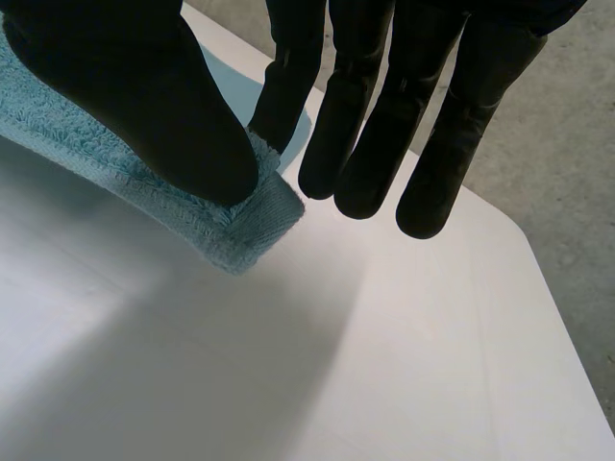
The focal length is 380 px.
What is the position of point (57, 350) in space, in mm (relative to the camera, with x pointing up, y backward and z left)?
(-46, -139, 92)

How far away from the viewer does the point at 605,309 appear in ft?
2.149

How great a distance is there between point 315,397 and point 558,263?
63.8 cm

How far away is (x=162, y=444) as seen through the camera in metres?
0.133

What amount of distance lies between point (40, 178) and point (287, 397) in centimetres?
16.3

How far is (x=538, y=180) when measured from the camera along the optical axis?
601 millimetres

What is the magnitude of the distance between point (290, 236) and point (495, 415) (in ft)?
0.567

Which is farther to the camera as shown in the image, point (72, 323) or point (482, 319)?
point (482, 319)

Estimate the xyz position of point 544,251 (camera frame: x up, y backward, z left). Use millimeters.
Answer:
(-41, -646, -413)

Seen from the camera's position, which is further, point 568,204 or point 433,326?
point 568,204

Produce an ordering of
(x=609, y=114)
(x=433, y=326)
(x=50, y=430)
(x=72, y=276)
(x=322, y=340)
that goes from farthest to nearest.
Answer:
(x=609, y=114), (x=433, y=326), (x=322, y=340), (x=72, y=276), (x=50, y=430)

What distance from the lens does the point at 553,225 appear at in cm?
62.3

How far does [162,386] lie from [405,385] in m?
0.132

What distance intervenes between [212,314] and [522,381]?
23.8cm

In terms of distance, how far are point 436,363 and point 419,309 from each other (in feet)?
0.151

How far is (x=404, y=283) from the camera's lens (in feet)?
0.965

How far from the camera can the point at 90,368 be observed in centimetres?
14.0

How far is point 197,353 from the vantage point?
16.5cm

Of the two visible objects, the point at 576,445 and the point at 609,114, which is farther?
the point at 609,114

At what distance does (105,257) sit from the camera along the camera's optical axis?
0.177m

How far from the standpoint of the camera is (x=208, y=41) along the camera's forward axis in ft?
1.847

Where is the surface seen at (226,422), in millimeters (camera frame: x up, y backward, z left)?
(-78, -150, 31)

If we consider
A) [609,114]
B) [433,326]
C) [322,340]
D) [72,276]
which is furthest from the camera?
[609,114]
